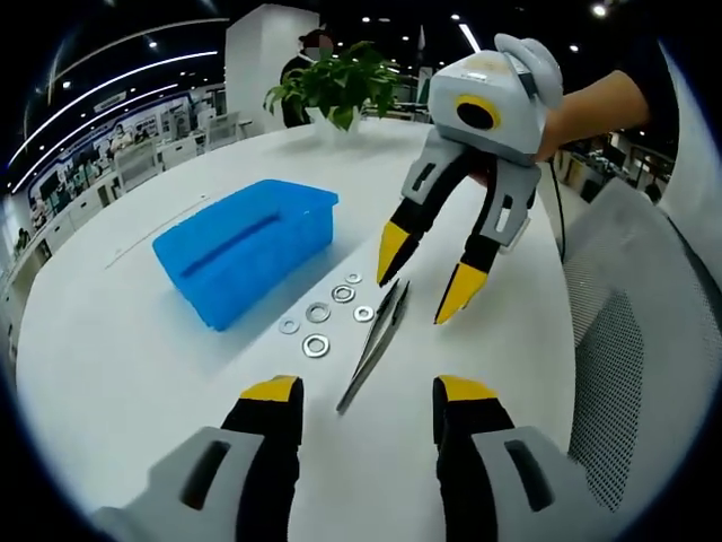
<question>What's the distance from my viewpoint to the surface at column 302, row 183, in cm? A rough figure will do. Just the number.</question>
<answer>39</answer>
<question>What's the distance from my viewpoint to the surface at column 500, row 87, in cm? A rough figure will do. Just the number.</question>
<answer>8</answer>
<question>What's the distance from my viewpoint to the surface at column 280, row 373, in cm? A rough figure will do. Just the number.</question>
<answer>14</answer>
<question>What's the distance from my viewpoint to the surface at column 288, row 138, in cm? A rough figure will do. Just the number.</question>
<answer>78</answer>
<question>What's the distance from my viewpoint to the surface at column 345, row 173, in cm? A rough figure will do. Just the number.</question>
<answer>43</answer>
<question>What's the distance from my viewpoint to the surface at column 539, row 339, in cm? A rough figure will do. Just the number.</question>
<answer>16</answer>
